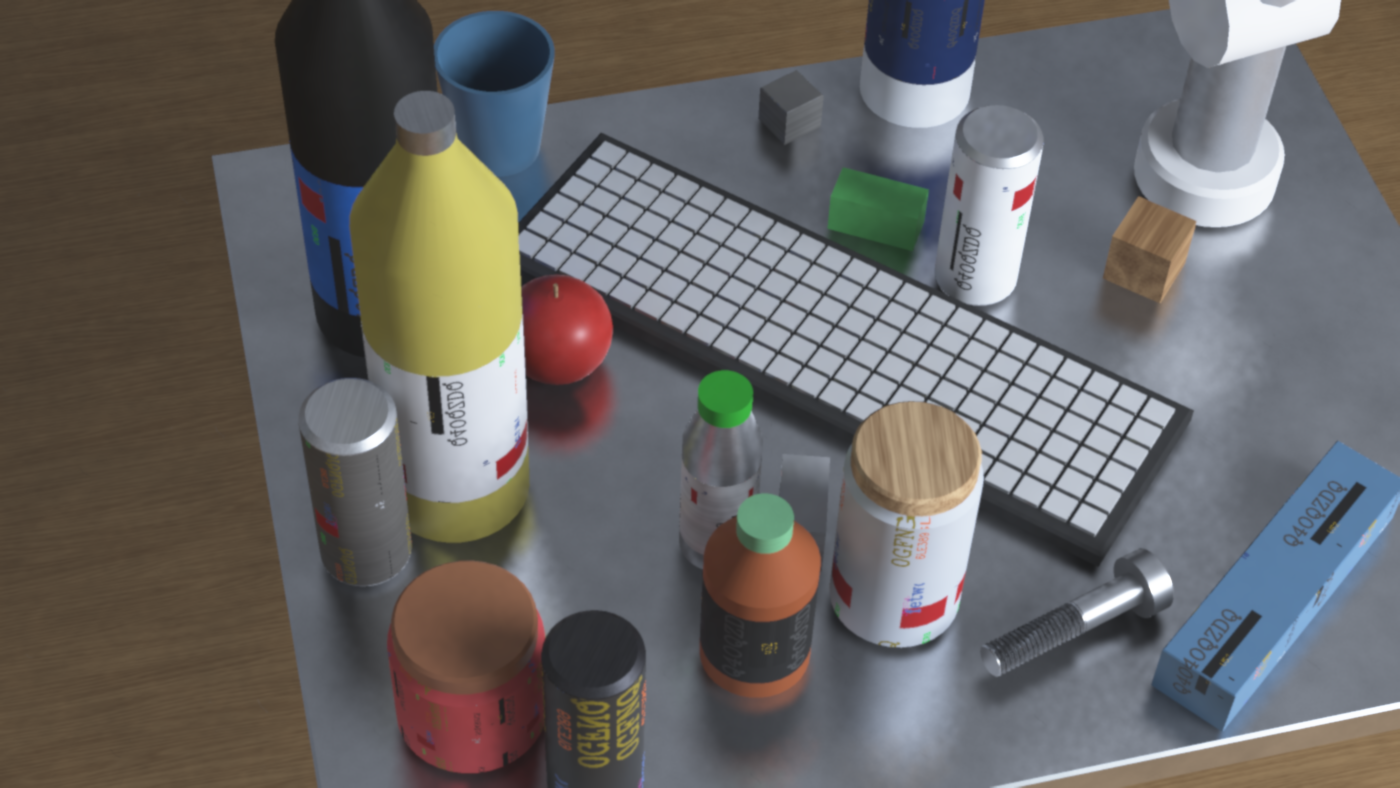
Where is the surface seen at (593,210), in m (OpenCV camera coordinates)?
(-0.069, -0.119, 1.587)

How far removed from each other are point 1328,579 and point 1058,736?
7.12 inches

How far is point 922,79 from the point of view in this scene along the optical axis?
1.626m

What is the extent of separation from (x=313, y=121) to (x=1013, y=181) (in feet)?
1.371

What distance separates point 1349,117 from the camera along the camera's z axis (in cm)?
255.6

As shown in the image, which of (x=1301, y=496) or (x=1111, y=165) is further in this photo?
(x=1111, y=165)

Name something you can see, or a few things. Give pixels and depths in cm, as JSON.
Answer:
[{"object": "block", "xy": [790, 107], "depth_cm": 162.7}, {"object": "keyboard", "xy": [851, 339], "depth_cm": 152.1}]

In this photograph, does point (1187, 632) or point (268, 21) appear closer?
point (1187, 632)

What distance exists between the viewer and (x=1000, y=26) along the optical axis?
8.624 feet

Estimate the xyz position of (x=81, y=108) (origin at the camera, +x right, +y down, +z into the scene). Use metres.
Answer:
(-0.636, -0.294, 2.516)

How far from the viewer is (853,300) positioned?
1.544 m

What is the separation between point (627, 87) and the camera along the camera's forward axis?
2.556 m

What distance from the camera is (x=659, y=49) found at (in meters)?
2.593

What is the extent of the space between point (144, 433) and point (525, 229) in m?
0.803

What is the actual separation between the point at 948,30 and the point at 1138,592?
1.348 feet

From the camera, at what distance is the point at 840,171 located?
163.4 cm

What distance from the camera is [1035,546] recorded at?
1.447 m

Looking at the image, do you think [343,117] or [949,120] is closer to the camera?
[343,117]
